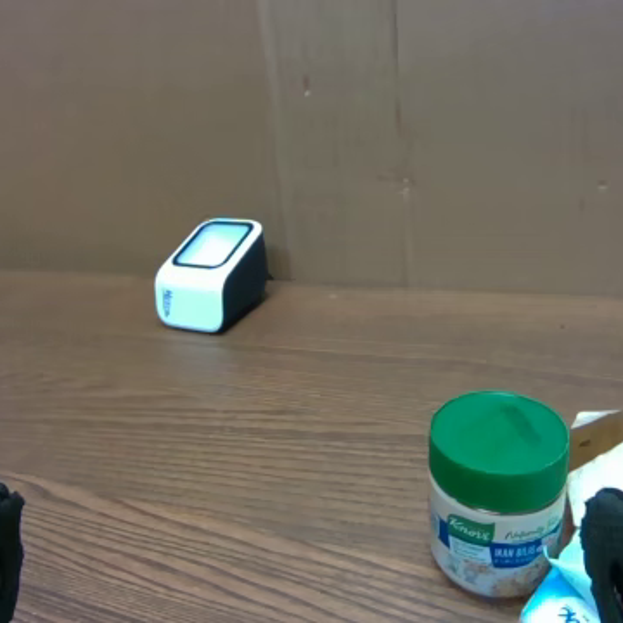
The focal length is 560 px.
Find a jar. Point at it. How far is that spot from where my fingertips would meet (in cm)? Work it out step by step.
Where the fingertips would meet: pixel (313, 515), depth: about 9.5 cm
Jar: pixel (499, 438), depth: about 26.4 cm
Ahead = object depth - fingertip depth = 26.4 - 9.5 = 16.9 cm
Right of the fingertips: about 8.7 cm
Down from the fingertips: about 2.6 cm
Total distance = sqrt(ahead^2 + right^2 + down^2) = sqrt(16.9^2 + 8.7^2 + 2.6^2) = 19.2 cm
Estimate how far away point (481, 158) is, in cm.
56.0
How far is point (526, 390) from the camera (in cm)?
43.9
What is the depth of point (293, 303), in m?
0.639
